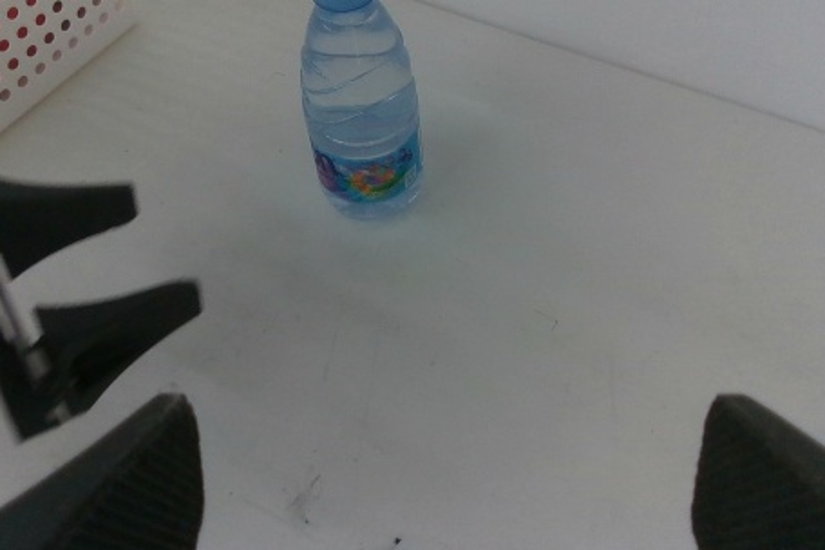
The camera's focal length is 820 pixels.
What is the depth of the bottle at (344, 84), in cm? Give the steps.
Real size ~ 5.8 cm
Endpoints: (303, 93), (410, 71)
Size in the image = sqrt((410 - 303)**2 + (93 - 71)**2) = 109 px
Distance from the camera = focal length * real size / size in the image = 820 * 5.8 / 109 = 43.6 cm
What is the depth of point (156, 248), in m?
0.498
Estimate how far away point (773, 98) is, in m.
0.542
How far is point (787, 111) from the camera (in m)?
0.543
